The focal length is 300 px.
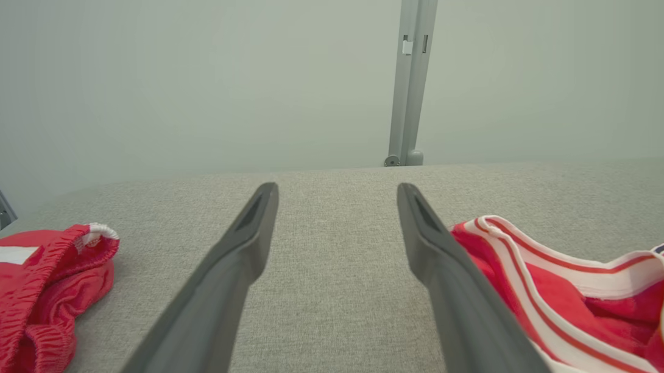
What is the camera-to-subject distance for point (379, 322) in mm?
199

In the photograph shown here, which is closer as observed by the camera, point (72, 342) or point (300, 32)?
point (72, 342)

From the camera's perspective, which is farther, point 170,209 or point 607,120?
point 607,120

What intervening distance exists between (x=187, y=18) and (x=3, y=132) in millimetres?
499

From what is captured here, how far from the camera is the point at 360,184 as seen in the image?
0.357 meters

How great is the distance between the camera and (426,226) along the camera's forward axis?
0.085m

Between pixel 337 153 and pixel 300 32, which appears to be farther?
pixel 337 153

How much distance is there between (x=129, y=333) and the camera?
19.4 cm

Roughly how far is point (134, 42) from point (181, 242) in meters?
0.487

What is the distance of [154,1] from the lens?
0.509 m

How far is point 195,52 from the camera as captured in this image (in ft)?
1.840

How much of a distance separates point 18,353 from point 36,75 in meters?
0.657

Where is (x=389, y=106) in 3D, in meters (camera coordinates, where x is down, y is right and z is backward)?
(-0.177, 0.126, -0.649)

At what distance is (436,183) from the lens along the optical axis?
35.9 cm

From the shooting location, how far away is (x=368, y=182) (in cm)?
36.3

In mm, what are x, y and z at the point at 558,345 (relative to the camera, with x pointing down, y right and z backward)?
(72, 102, -134)

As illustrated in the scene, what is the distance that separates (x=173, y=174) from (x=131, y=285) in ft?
1.720

